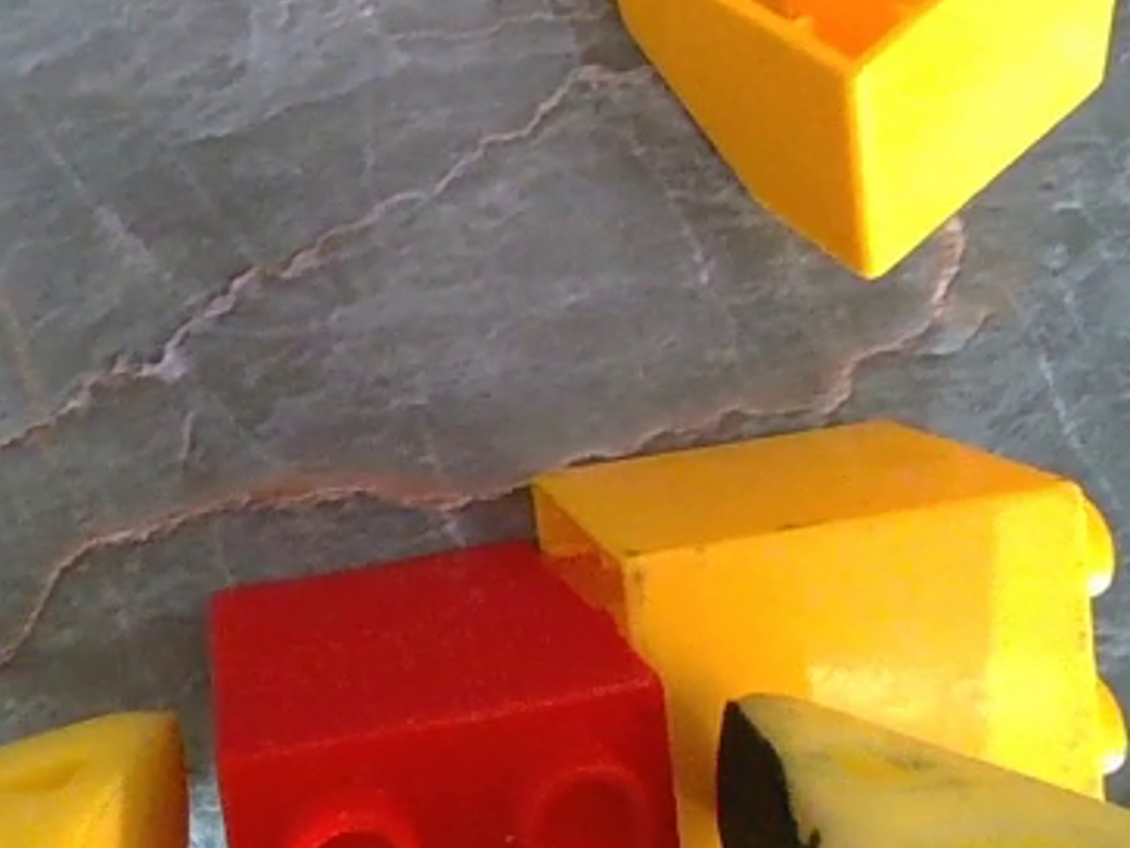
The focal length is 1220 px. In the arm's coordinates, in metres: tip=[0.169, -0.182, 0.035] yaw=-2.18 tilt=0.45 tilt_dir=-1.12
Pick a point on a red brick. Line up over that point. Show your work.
Red brick: at (426, 750)
Going straight down, the gripper lands at: (441, 768)
Gap right in the picture ≈ -0.003 m
Gap up in the picture ≈ 0.006 m
Picture right, in the arm's axes = (cos(yaw), sin(yaw)) = (cos(-2.18), sin(-2.18)) = (-0.572, -0.820)
Picture up, in the arm's axes = (-sin(yaw), cos(yaw)) = (0.820, -0.572)
Move = gap right × picture right + gap up × picture up = -0.003 × (-0.572, -0.820) + 0.006 × (0.820, -0.572) = (0.007, -0.001) m
Target = tip + move = (0.169, -0.182) + (0.007, -0.001) = (0.176, -0.183) m
Length of the move = √(0.007² + (-0.001)²) = 0.007 m
Lined up already (within 0.02 m)? 0.007 < 0.02, so yes
